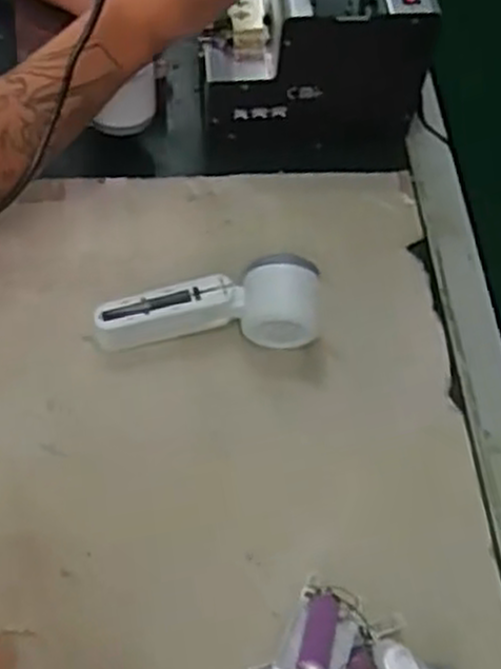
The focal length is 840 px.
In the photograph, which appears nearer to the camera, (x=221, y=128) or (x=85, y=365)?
(x=85, y=365)

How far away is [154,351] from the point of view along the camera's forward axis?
0.637 metres

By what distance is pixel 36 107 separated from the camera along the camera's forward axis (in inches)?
22.70

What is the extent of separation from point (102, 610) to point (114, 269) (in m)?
0.255

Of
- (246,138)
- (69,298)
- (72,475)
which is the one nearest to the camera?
(72,475)

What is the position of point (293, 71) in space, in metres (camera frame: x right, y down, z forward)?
(0.034, -0.209, 0.659)

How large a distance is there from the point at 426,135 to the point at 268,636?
0.428m

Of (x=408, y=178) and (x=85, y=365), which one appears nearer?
(x=85, y=365)

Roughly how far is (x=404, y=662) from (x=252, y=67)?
1.461ft

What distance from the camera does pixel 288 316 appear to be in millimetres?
613

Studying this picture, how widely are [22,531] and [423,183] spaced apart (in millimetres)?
427

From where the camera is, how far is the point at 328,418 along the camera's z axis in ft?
2.029

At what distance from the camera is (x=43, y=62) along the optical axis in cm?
58.2

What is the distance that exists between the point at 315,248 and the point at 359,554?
234mm

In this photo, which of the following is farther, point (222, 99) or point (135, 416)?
point (222, 99)

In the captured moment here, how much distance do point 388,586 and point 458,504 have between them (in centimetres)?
7.4

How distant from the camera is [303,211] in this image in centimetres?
69.6

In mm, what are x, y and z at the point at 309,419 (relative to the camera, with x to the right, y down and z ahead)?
(42, 61, 617)

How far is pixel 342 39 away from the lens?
634 millimetres

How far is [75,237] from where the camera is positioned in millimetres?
673

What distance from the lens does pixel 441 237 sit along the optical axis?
0.697 metres

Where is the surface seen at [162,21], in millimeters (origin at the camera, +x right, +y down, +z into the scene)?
(-64, -227, 595)

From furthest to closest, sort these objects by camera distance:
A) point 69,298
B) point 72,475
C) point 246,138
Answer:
1. point 246,138
2. point 69,298
3. point 72,475
